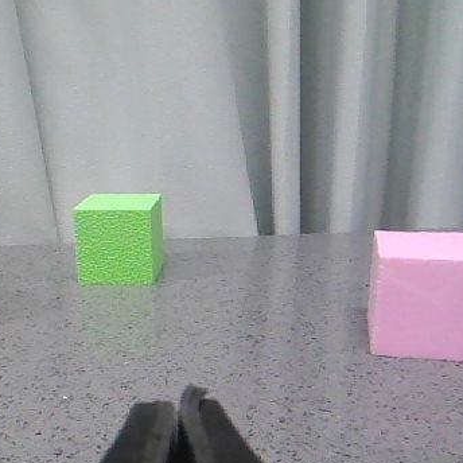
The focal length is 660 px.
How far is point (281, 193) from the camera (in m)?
0.646
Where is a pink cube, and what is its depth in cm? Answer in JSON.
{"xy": [435, 280], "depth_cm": 35.9}
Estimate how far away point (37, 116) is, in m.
0.608
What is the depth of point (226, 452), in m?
0.098
